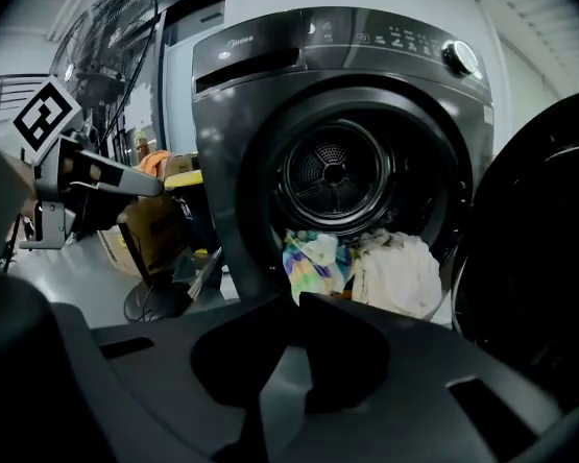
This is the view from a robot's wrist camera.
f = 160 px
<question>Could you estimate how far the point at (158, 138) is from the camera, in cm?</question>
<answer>The depth is 111.5cm.</answer>
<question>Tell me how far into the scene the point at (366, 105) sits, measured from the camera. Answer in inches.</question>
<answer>Approximately 6.5in.</answer>
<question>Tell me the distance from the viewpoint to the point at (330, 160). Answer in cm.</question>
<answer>It's roughly 62.0cm from the lens.</answer>
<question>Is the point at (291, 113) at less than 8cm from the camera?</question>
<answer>no</answer>
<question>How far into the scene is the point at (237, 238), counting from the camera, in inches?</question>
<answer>11.9in from the camera.</answer>
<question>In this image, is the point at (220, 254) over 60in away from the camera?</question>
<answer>no</answer>
